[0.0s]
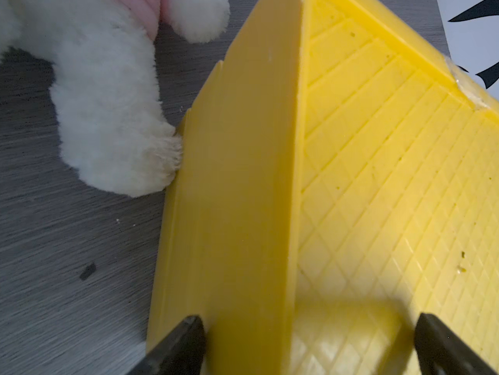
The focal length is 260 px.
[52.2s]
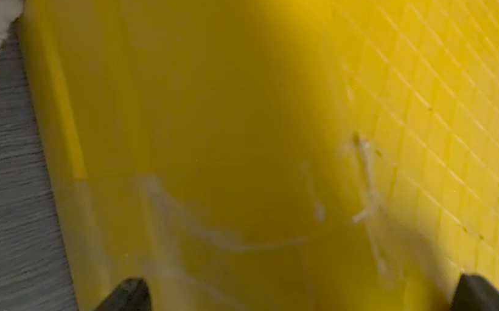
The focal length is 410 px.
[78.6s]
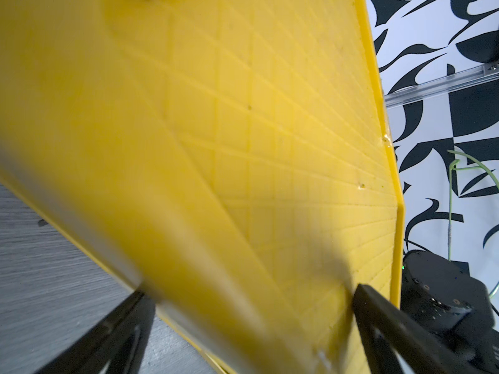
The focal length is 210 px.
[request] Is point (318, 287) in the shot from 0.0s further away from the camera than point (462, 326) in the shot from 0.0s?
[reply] no
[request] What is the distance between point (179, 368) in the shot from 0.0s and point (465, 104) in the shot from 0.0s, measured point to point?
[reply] 6.8 inches
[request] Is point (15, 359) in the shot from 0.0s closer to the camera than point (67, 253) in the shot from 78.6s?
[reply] no
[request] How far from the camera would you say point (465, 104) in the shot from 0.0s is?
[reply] 4.7 inches
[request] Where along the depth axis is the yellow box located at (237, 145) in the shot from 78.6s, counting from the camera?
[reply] 1.9 inches
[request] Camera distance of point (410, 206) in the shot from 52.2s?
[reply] 3.6 inches
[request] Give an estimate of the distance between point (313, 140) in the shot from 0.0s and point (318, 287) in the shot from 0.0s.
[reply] 1.7 inches
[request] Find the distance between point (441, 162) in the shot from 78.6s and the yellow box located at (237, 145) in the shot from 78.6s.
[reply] 32.2 inches
